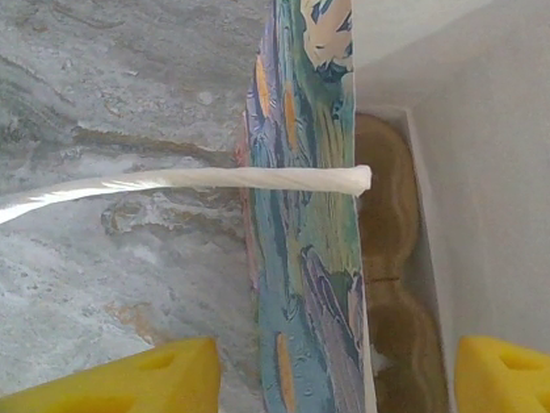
**How should the TCP move vertically in its camera image, up or down, to point straight at the brown cup carrier @ (411, 395)?**
down

**How far does the hand need to go straight ahead to be even with the brown cup carrier @ (411, 395)? I need it in centimetres. Roughly is fine.**
16

**Relative to the TCP, is the brown cup carrier @ (411, 395) off to the right? Write 1 for yes and 0 for no.**
1

